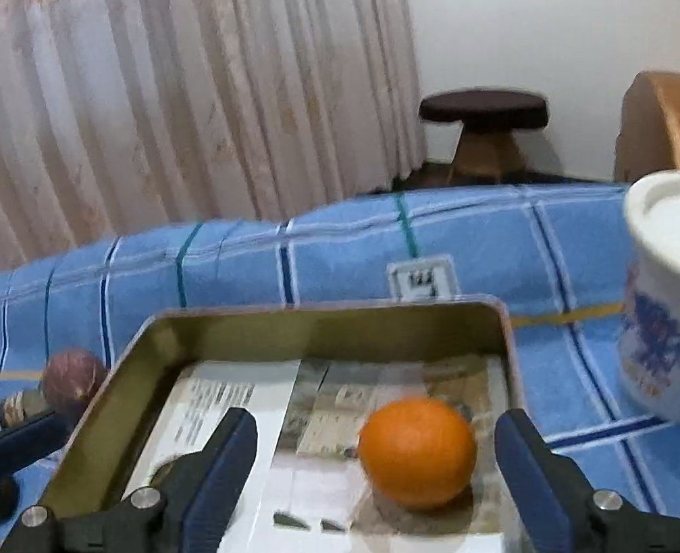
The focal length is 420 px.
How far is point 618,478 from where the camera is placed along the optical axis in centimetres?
13.7

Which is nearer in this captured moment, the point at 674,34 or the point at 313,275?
the point at 313,275

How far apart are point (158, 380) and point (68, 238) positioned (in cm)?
96.3

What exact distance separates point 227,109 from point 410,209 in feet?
4.069

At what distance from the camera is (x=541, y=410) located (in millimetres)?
179

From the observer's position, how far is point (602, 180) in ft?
6.482

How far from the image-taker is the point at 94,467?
16.8 cm

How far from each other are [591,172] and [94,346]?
244.1 centimetres

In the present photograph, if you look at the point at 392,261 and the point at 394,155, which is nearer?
the point at 392,261

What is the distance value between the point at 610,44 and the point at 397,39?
3.744 feet

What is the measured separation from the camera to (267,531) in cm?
15.5

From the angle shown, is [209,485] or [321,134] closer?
[209,485]

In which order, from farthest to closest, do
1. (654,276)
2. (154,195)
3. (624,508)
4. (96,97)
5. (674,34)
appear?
(674,34)
(154,195)
(96,97)
(654,276)
(624,508)

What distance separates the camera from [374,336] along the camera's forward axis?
0.708 ft

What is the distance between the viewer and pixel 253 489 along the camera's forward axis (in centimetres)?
17.5

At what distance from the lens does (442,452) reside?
0.450 ft

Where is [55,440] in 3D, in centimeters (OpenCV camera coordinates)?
(-12.7, 6.8, 14.1)

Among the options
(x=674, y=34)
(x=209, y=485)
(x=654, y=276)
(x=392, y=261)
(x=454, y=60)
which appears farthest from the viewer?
(x=454, y=60)

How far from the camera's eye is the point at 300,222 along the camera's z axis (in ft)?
0.887

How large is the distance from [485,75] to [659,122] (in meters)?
1.409

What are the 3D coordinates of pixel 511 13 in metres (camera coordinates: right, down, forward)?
(0.869, -1.420, 1.747)

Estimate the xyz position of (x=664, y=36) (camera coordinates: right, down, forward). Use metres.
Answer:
(1.570, -1.255, 1.333)

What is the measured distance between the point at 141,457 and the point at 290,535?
0.341ft
